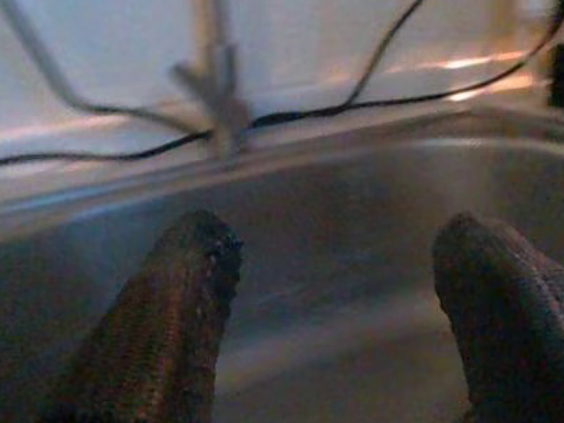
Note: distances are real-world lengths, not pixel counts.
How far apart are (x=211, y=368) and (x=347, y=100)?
49.7 cm

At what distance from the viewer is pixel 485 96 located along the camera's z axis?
22.91 inches

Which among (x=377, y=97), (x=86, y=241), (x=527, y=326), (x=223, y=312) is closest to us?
(x=527, y=326)

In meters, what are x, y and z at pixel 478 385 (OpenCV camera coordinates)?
(0.030, 0.026, 0.083)

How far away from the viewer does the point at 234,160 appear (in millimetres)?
449

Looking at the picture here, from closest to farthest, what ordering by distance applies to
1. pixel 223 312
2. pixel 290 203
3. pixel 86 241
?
1. pixel 223 312
2. pixel 86 241
3. pixel 290 203

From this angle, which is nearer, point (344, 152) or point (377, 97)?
point (344, 152)

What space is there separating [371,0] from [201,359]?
52.8 cm

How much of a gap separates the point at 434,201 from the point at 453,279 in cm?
40.8

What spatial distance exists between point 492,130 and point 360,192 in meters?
0.13

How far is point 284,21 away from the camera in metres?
0.51

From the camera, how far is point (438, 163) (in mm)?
479

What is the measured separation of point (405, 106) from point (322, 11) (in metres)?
0.13

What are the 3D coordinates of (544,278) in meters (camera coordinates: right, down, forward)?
(0.035, 0.009, 0.074)

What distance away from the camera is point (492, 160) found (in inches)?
18.43

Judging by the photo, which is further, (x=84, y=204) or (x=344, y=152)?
(x=344, y=152)

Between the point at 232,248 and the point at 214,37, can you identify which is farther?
the point at 214,37

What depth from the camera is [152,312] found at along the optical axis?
71 millimetres

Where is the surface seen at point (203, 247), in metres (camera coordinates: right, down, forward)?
(-0.013, 0.006, 0.089)

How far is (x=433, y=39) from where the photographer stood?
58.9 cm

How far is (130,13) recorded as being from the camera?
44.0 centimetres

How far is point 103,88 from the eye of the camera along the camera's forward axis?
451mm

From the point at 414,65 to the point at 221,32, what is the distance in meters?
0.25
